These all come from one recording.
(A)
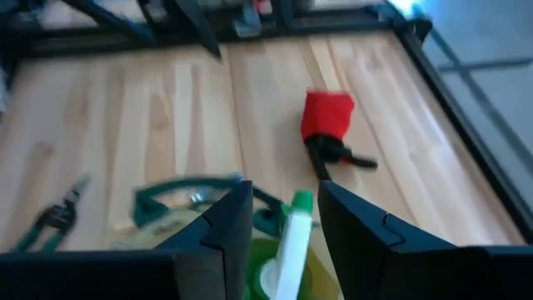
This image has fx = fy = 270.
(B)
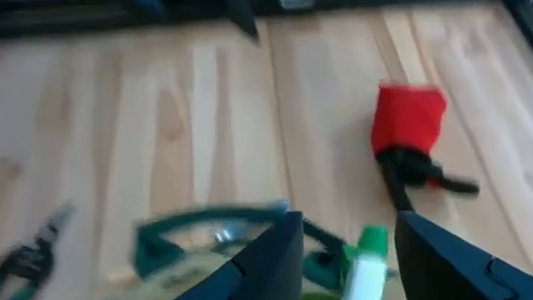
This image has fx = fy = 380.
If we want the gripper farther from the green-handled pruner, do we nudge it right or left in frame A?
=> right
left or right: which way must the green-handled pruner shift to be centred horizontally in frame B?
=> right
